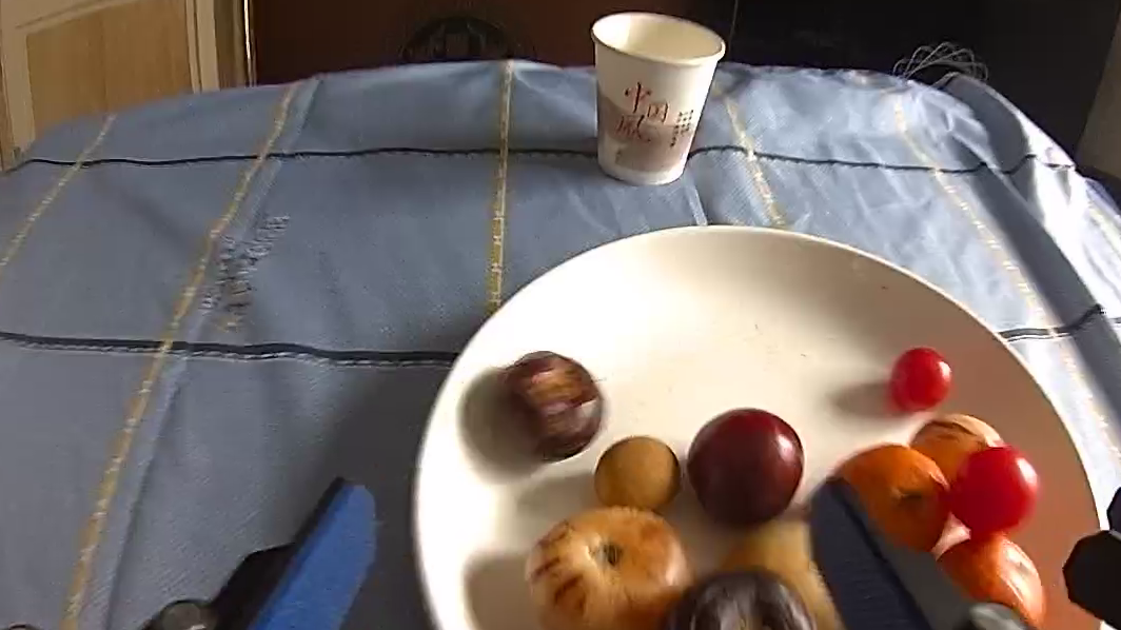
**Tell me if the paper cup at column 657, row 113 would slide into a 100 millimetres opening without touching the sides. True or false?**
True

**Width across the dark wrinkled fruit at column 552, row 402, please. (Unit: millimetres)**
29 millimetres

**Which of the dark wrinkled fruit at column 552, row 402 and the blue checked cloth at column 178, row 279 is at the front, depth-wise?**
The dark wrinkled fruit

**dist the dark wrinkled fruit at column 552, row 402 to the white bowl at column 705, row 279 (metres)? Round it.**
0.10 metres

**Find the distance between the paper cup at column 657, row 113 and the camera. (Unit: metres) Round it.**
0.34 metres

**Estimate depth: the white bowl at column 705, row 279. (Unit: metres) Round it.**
0.28 metres

